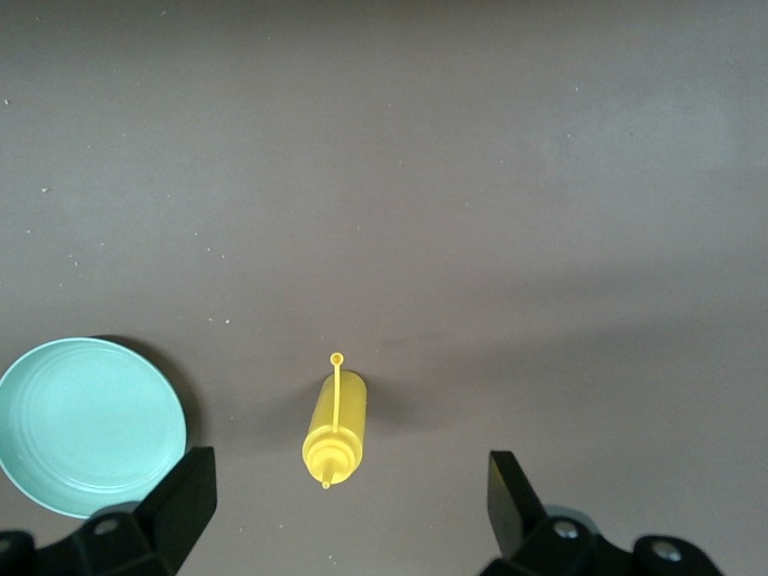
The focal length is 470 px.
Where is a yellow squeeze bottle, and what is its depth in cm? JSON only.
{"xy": [331, 450], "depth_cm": 35.0}
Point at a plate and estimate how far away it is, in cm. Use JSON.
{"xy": [94, 429], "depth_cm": 49.7}
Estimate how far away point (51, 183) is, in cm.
46.3
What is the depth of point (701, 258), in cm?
48.9
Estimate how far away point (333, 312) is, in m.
0.489
